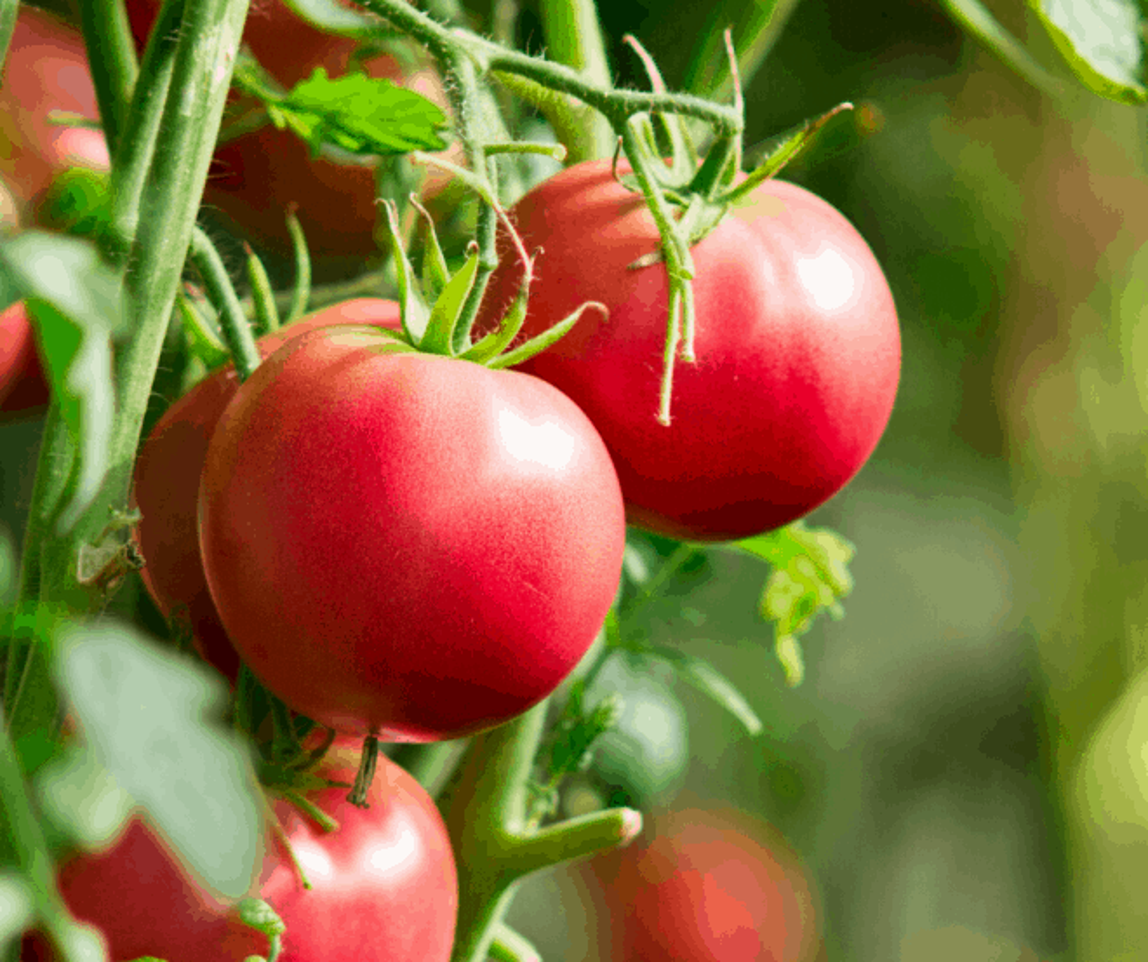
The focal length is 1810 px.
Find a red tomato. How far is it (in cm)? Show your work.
Pixel: (406, 536)
Edge pixels: (211, 442), (597, 627)
Size in pixels = √((597 - 211)² + (627 - 442)²) = 428 px
Actual size ≈ 7.3 cm
Depth = focal length · actual size / size in pixels = 1810 · 7.3 / 428 = 30.9 cm
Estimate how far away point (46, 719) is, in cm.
29.6
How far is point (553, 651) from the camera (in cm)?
31.4
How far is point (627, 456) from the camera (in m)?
0.348
